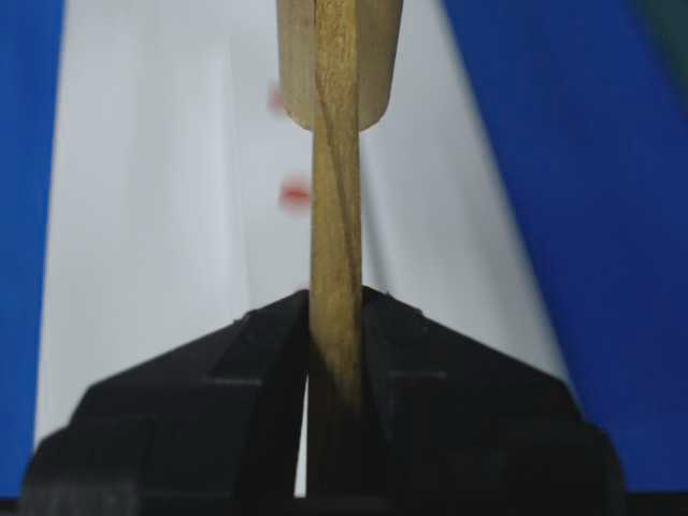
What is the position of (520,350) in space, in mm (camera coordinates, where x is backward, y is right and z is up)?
(-307, 80, -36)

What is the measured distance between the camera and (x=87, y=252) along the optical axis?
0.306 meters

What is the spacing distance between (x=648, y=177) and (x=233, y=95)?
212 millimetres

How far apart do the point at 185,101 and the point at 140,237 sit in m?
0.081

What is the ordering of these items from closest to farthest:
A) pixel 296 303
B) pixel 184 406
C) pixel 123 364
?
pixel 184 406, pixel 296 303, pixel 123 364

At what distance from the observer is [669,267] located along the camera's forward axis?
33.0 cm

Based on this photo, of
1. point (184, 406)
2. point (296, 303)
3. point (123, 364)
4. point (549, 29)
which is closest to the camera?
point (184, 406)

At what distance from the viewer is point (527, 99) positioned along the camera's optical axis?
378mm

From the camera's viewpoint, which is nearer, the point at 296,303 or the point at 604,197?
the point at 296,303

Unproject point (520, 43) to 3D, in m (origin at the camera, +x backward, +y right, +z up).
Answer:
(-0.397, 0.103, 0.128)

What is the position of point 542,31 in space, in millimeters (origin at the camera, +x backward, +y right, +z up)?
(-401, 116, 136)

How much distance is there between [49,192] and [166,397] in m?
0.271

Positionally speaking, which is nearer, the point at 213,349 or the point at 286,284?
the point at 213,349

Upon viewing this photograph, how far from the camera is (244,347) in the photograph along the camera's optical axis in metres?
0.095

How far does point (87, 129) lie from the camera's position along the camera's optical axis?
33.6 centimetres

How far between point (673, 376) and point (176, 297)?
21.9cm

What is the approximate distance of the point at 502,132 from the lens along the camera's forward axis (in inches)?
14.47

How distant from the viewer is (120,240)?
1.017 feet

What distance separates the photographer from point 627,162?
1.175ft

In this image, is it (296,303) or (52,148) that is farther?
(52,148)

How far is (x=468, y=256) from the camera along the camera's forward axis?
0.330 m

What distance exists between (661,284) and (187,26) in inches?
10.86

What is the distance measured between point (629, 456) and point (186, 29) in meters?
0.303
